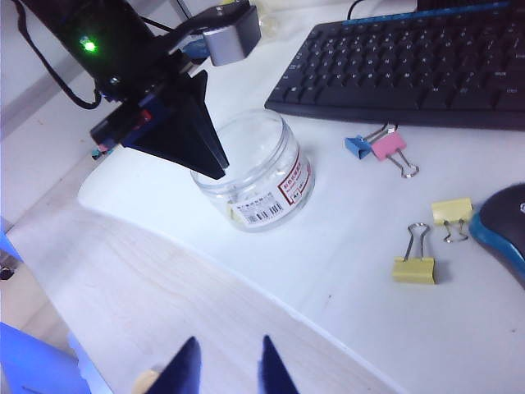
Give me the in-plane correction for aiming the gripper at the keyboard seen at <445, 66>. Report lengths in cm.
16.2 cm to the right, 0.6 cm up.
Depth of the mouse seen at <496, 226> from the viewer? Report lengths in cm.
21.7 cm.
Before grasping the mouse seen at <496, 226>, does the gripper need to go left? Yes or no?
No.
In order to align with the yellow binder clip seen at <416, 270>, should the arm translate left or right?
Right.
